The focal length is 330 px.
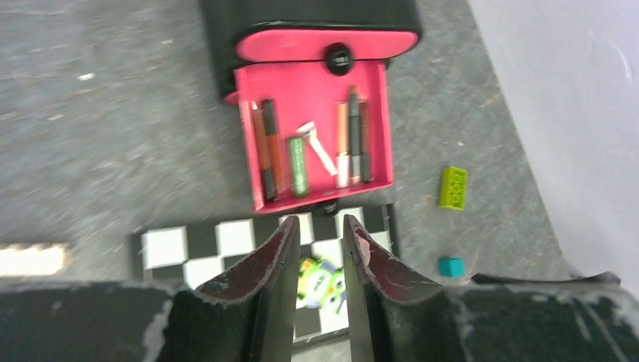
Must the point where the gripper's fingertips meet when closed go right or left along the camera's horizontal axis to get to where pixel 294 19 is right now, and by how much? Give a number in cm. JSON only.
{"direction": "left", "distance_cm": 2.2}

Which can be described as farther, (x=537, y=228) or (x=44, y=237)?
(x=537, y=228)

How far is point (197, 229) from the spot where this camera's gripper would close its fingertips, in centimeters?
24.0

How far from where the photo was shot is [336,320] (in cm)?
39.0

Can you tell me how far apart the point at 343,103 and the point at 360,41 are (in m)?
0.10

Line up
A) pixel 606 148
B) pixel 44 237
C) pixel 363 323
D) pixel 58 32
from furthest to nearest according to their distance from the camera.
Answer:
pixel 606 148, pixel 58 32, pixel 44 237, pixel 363 323

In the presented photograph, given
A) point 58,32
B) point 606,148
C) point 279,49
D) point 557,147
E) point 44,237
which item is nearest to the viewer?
point 279,49

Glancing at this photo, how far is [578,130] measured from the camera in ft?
1.83

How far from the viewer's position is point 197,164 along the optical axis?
39.1 centimetres

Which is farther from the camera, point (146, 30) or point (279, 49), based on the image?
point (146, 30)

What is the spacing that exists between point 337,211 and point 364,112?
0.13m

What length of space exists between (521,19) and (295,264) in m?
0.67

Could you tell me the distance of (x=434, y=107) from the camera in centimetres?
54.4

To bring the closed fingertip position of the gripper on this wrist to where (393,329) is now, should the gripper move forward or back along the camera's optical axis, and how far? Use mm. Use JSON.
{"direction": "back", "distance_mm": 100}

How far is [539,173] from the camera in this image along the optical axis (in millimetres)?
630

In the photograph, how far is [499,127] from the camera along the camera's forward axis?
597 millimetres

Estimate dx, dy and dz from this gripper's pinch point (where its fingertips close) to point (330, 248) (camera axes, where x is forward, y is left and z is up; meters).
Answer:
(0.251, -0.009, -0.063)

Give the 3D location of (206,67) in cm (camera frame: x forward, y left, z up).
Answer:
(41.0, 14.9, 14.5)

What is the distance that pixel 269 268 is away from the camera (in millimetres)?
87

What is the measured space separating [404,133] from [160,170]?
13.73 inches

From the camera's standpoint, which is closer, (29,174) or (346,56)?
(346,56)

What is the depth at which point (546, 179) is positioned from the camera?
2.049 ft

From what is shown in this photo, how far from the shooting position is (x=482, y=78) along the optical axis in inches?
23.55

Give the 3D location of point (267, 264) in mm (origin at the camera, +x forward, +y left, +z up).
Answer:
(89, 15, -22)

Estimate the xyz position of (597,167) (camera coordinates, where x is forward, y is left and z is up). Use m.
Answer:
(0.550, -0.467, 0.026)

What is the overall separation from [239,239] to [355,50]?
0.767 feet

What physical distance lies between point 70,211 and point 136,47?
0.655 feet
